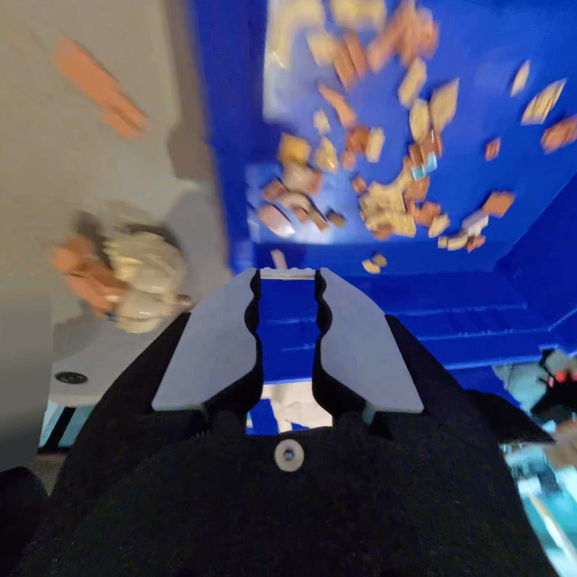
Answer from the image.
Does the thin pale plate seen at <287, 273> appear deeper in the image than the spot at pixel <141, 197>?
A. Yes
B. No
B
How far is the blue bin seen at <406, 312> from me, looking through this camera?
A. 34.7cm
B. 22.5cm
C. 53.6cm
B
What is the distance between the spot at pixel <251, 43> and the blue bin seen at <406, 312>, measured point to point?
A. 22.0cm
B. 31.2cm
A
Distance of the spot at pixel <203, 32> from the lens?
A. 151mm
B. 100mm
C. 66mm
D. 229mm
B
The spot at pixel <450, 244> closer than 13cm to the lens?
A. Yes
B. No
B
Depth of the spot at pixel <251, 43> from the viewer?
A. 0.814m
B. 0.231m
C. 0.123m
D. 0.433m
C
